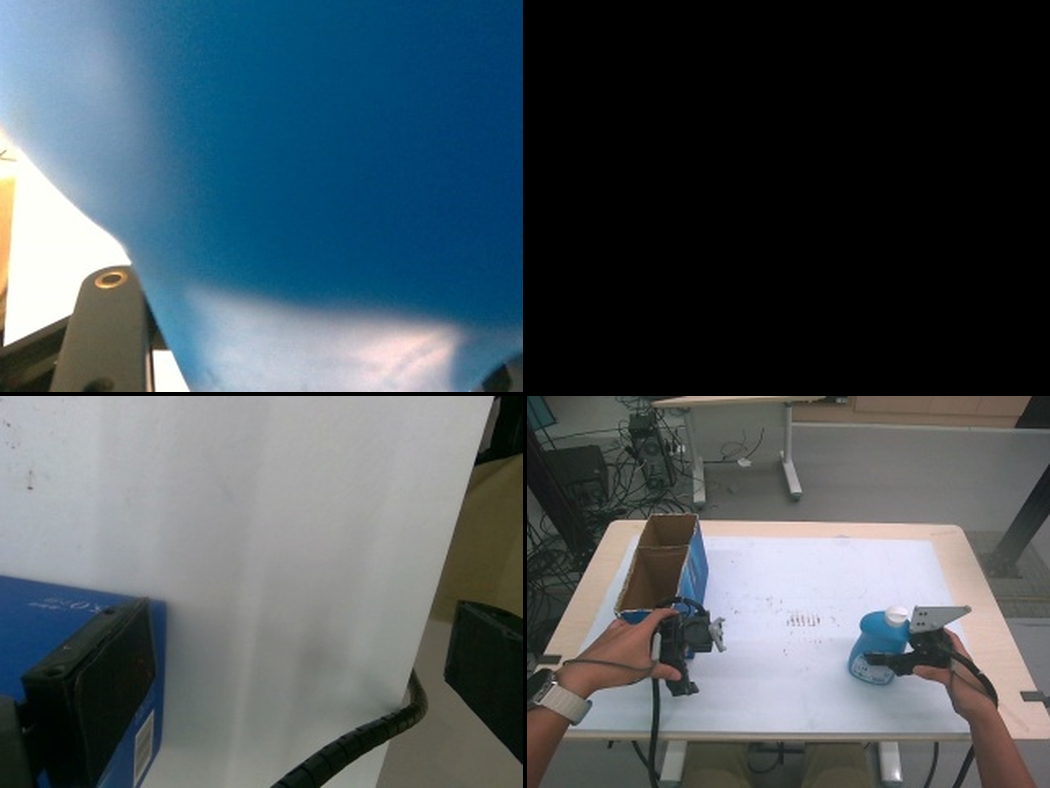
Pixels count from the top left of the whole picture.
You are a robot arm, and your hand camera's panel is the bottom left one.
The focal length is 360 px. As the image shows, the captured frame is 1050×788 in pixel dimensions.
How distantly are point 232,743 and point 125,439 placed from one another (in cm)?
18.0

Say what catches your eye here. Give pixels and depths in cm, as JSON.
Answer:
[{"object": "white mat", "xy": [270, 560], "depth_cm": 18.5}]

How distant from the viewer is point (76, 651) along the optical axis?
0.072 m

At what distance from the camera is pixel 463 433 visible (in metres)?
0.166

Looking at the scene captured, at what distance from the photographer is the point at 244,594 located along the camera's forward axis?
19.1 centimetres

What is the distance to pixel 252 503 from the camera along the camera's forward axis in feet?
0.586

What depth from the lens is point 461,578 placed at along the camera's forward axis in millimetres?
304

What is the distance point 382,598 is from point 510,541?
176mm

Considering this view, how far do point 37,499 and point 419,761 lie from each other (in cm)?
112.8

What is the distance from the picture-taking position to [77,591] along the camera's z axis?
0.191 meters

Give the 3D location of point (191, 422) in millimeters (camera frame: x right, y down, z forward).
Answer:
(-34, -82, 172)

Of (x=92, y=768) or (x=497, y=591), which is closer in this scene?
(x=92, y=768)

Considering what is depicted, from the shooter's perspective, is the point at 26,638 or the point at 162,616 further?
the point at 162,616

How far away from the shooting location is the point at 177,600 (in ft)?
0.639

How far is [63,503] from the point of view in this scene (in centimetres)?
18.6

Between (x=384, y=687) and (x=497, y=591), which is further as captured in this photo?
(x=497, y=591)

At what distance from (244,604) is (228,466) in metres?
0.071

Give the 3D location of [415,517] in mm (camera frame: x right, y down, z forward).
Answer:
(77, -37, 176)
